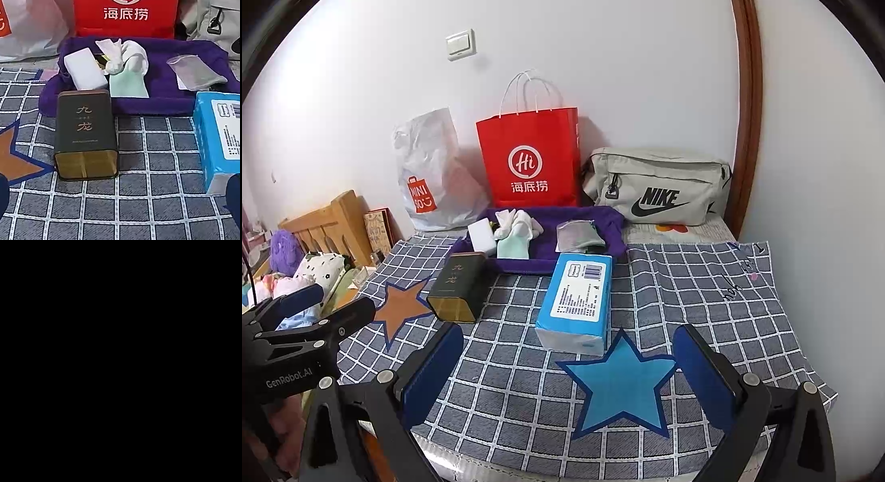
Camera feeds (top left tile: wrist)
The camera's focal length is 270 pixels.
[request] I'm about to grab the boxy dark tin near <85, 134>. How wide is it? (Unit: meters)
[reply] The boxy dark tin near <85, 134>: about 0.077 m.
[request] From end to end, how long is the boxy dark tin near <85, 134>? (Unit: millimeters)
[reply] Somewhere around 130 mm.
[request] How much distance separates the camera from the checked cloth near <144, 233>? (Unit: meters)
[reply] 0.294 m.
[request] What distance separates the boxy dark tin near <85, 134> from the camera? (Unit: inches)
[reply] I'd estimate 13.2 in.
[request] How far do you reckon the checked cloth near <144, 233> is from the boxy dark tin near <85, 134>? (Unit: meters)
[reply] My estimate is 0.143 m.
